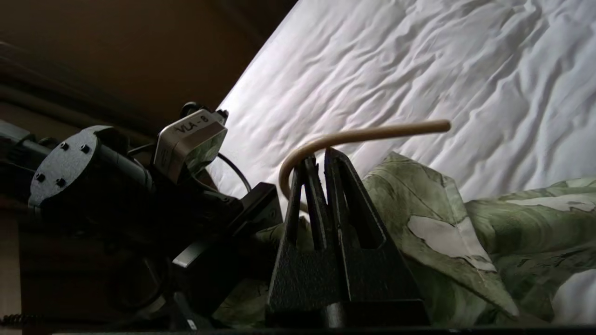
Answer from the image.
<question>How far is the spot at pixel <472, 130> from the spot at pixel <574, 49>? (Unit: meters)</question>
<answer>0.178 m</answer>
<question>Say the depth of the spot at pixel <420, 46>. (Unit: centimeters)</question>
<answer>58.8 cm</answer>
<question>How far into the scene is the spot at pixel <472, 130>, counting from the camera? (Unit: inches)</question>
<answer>19.4 in</answer>
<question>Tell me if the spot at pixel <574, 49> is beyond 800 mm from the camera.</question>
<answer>no</answer>
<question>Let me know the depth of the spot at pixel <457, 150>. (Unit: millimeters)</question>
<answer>494 mm</answer>
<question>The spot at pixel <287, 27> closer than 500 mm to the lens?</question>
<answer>no</answer>
